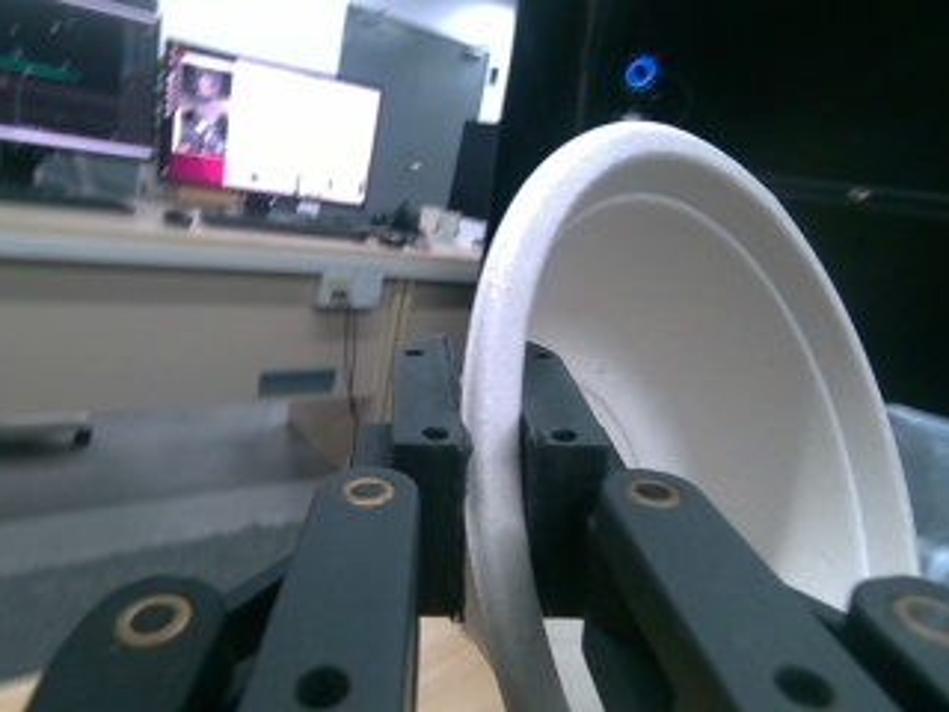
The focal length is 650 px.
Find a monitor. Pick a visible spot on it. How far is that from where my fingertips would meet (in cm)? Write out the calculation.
Where the fingertips would meet: at (461, 398), depth ≈ 11.4 cm
Monitor: at (268, 126), depth ≈ 174.4 cm
Ahead = object depth − fingertip depth = 174.4 − 11.4 = 163.0 cm
Right of the fingertips ≈ -38.7 cm
Down from the fingertips ≈ -63.2 cm
Total distance = √(ahead² + right² + down²) = √(163.0² + (-38.7)² + (-63.2)²) = 179.1 cm
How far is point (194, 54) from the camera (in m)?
1.59
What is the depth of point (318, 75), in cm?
176.5
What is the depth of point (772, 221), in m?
0.18
